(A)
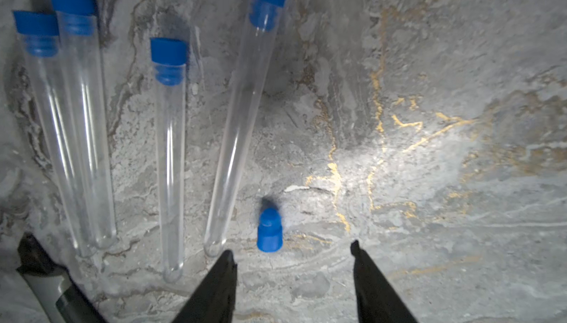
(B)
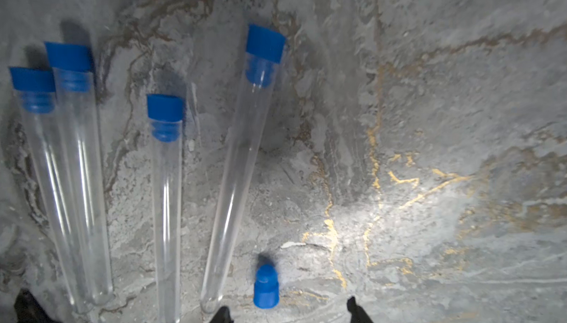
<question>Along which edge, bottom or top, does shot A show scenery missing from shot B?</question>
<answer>bottom</answer>
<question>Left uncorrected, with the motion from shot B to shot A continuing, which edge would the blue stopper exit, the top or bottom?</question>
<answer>top</answer>
